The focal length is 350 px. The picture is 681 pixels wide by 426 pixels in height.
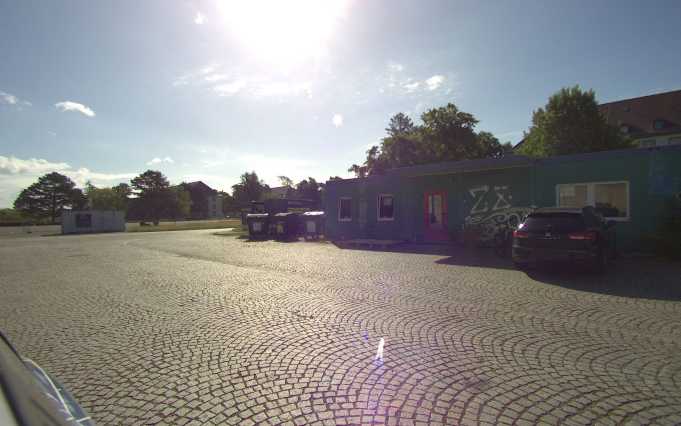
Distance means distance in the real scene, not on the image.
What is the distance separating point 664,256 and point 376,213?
9758mm

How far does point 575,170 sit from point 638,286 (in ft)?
18.7

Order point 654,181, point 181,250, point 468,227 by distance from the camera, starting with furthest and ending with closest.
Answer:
1. point 181,250
2. point 468,227
3. point 654,181

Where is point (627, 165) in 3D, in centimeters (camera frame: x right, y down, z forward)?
(846, -130, 1024)

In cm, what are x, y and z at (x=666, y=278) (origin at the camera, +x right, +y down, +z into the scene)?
(640, 125, 683)

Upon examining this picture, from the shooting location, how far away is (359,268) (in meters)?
9.54

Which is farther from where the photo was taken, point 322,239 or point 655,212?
point 322,239

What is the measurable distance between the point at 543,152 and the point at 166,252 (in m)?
31.5

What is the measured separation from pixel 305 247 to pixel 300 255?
286cm

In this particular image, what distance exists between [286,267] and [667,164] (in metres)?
10.9

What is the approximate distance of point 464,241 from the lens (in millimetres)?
13276

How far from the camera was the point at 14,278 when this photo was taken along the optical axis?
9333 millimetres

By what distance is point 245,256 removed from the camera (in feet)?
43.7

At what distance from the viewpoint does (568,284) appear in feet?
22.1

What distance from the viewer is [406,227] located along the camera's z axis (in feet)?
49.9

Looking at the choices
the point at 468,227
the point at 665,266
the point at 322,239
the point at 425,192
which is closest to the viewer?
the point at 665,266

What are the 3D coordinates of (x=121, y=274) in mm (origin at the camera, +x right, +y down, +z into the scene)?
(-5606, 1605, 9295)

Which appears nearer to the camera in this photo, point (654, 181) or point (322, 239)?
point (654, 181)

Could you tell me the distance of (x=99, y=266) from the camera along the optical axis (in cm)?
1101

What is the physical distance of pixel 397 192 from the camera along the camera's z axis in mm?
15450

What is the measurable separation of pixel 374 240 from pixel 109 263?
10.4 metres

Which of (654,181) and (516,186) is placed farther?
(516,186)

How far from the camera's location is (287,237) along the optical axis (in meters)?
20.0
